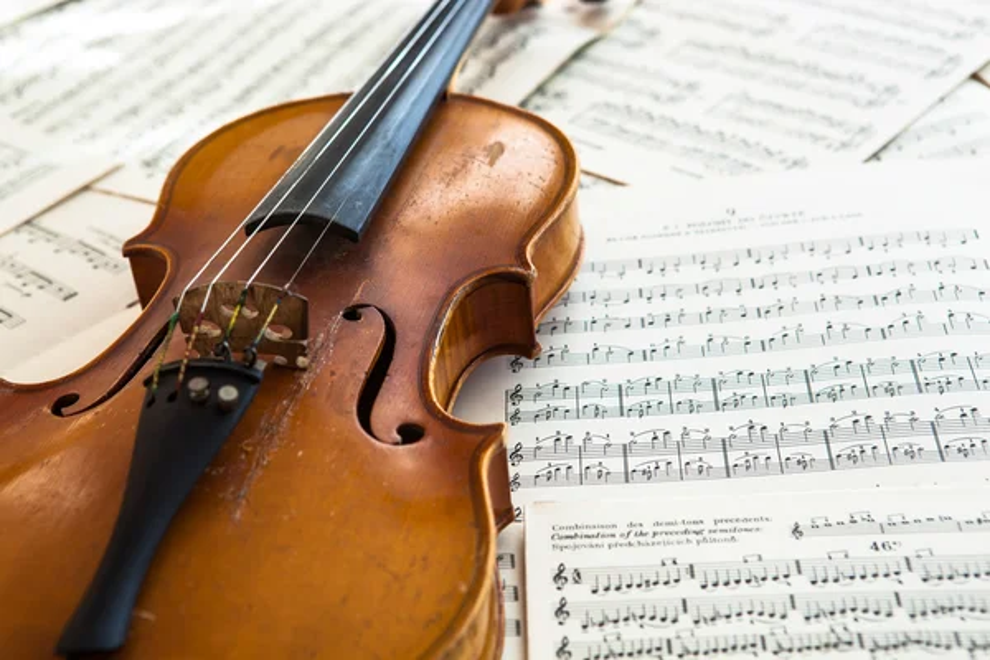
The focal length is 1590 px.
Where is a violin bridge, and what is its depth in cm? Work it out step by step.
Location: (248, 322)
Edge pixels: (174, 302), (307, 334)
Apparent size = √((307 − 174)² + (334 − 302)²) = 137 px
True size ≈ 4.3 cm
Depth = focal length × true size ÷ apparent size = 1590 × 4.3 ÷ 137 = 49.9 cm
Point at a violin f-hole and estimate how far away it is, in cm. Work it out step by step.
Location: (378, 378)
Edge pixels: (363, 306), (395, 443)
Apparent size = √((395 − 363)² + (443 − 306)²) = 141 px
True size ≈ 4.4 cm
Depth = focal length × true size ÷ apparent size = 1590 × 4.4 ÷ 141 = 49.6 cm
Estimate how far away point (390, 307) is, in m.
0.525
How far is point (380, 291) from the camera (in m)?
0.531
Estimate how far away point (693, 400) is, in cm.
56.4
